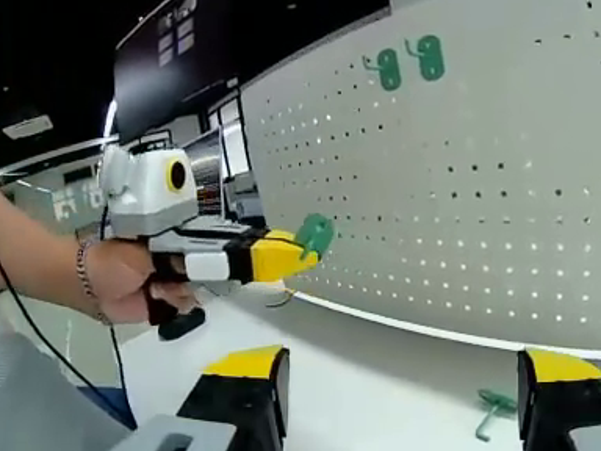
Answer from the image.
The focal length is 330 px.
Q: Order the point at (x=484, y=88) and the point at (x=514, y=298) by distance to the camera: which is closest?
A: The point at (x=484, y=88).
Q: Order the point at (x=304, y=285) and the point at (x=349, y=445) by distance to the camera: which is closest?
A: The point at (x=349, y=445).
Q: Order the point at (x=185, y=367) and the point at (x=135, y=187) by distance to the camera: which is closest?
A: The point at (x=135, y=187).
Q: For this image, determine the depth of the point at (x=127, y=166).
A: 244 millimetres.
